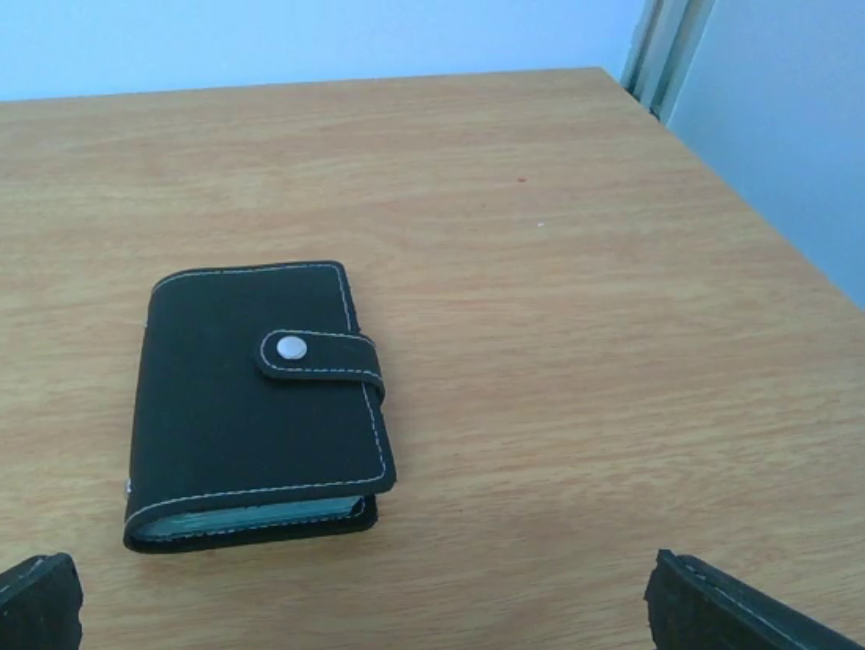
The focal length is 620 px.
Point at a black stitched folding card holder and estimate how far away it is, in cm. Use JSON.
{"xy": [261, 444], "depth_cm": 18.0}
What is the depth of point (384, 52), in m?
0.401
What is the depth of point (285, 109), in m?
0.376
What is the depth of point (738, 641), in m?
0.072
